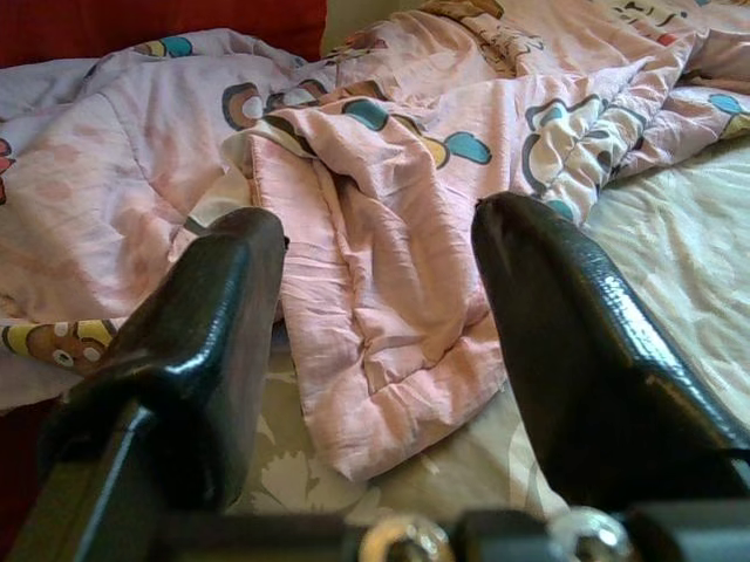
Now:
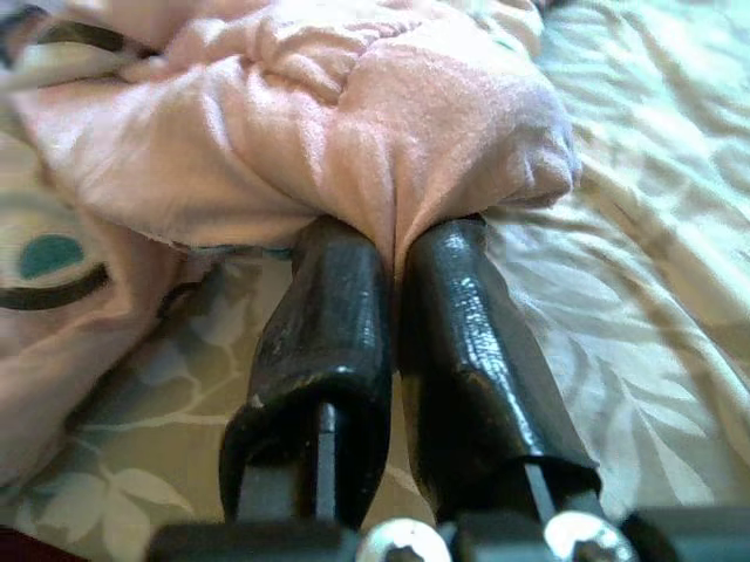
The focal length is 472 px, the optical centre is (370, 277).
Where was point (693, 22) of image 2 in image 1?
[707, 228]
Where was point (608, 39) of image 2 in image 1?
[643, 221]
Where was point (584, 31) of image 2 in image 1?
[626, 210]
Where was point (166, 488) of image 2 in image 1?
[264, 424]
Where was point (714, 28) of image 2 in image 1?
[721, 236]
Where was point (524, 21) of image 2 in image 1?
[584, 193]
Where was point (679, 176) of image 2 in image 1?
[666, 328]
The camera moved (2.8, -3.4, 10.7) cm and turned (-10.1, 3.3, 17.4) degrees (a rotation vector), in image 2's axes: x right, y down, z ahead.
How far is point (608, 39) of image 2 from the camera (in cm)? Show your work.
In image 1: (643, 221)
Lens distortion: small
Corrected for the turn = (643, 221) rotated by (10.1, -3.3, -17.4) degrees = (579, 60)
Disparity in x = 579 - 608 = -29 px
Pixels from centre = 579 - 370 = 209 px
Depth = (focal length * move right - pixels from centre * move ahead) / disparity = (472 * 2.8 - 209 * 10.7) / (-29) = (1321.6 - 2236.3) / (-29) = -914.7 / (-29) = 31.5 cm
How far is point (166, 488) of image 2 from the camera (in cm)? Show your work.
In image 1: (264, 424)
Lens distortion: small
Corrected for the turn = (264, 424) rotated by (10.1, -3.3, -17.4) degrees = (276, 367)
Disparity in y = 367 - 488 = -121 px
Pixels from centre = 367 - 277 = 90 px
Depth = (focal length * move down - pixels from centre * move ahead) / disparity = (472 * (-3.4) - 90 * 10.7) / (-121) = (-1604.8 - 963) / (-121) = -2567.8 / (-121) = 21.2 cm
